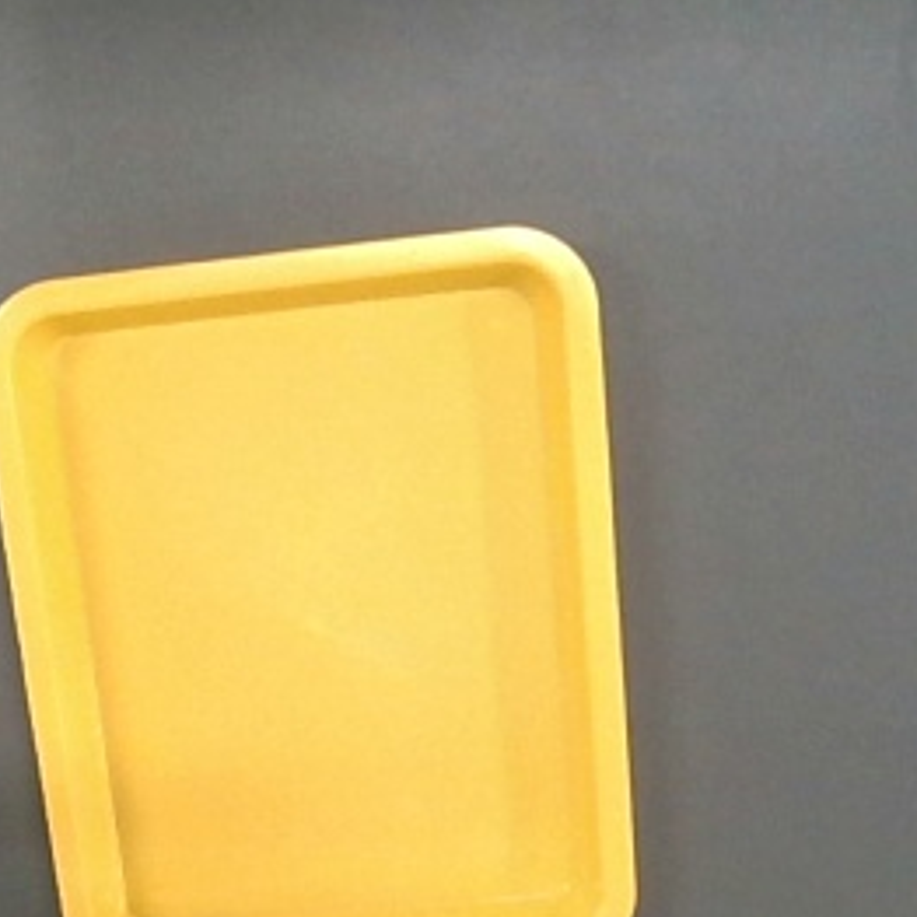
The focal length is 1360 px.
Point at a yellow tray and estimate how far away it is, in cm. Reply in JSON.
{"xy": [299, 264], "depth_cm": 56.8}
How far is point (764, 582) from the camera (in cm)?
60.5
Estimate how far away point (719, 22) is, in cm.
55.9
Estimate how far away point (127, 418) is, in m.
0.613
